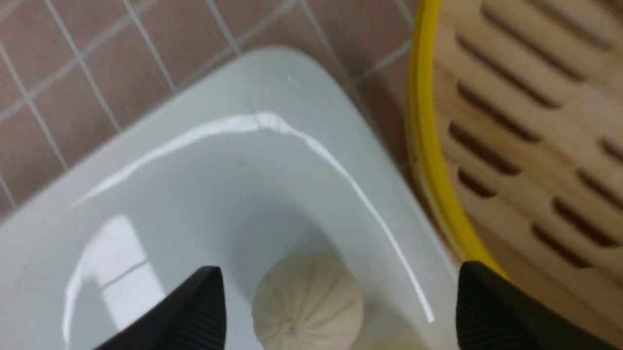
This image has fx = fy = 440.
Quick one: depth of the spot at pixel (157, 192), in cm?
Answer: 23.2 cm or so.
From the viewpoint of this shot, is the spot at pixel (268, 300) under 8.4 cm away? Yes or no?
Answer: No.
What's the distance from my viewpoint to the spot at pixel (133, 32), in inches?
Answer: 9.2 in or so.
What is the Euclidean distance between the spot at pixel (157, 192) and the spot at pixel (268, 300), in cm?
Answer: Just about 8.8 cm.
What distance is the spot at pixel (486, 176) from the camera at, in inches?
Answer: That's 7.1 in.
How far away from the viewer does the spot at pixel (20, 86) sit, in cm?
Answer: About 25.0 cm.
